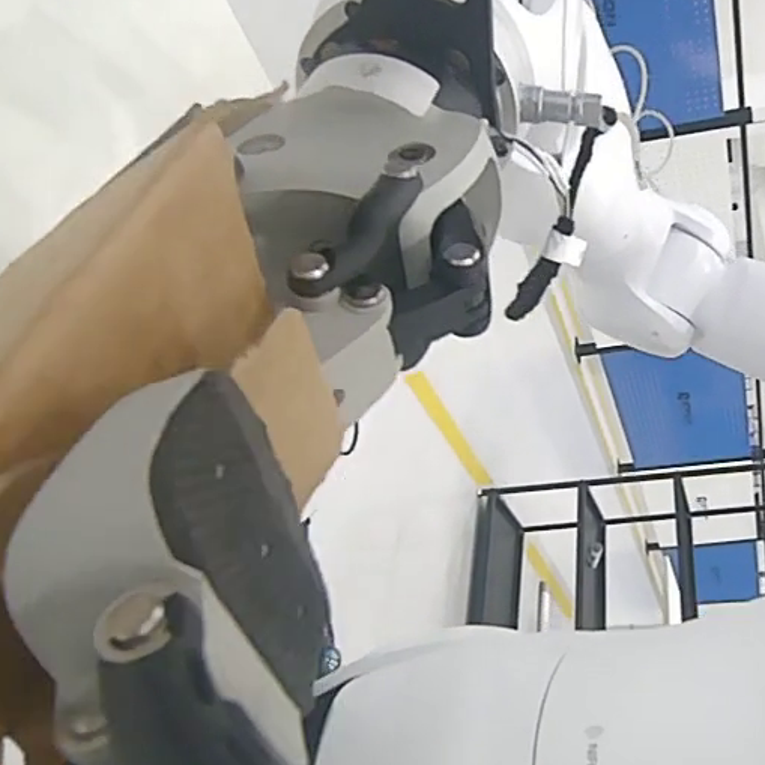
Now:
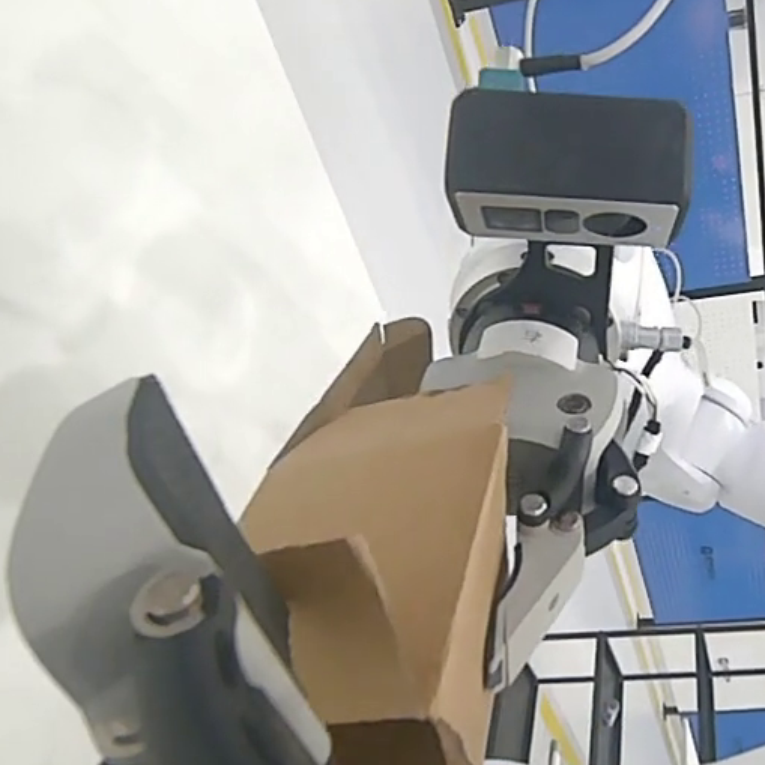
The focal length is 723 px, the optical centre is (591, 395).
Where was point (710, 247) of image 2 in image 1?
[681, 80]
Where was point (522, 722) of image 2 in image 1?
[509, 571]
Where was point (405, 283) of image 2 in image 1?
hidden
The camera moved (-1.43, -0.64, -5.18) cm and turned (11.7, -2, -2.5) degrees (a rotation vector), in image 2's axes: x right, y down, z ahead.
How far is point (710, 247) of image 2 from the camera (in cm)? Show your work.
Same point in image 1: (681, 80)
Lens distortion: small
Without the rotation = (681, 80) rotated by (-11.7, 2, 2.5) degrees = (710, 247)
Parallax in x = 710 - 710 = 0 px, too small to triangulate
Estimated depth ≈ 332.5 cm
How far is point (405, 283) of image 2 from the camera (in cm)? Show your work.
Same point in image 1: hidden, so can't triangulate
Estimated depth ≈ 218.7 cm
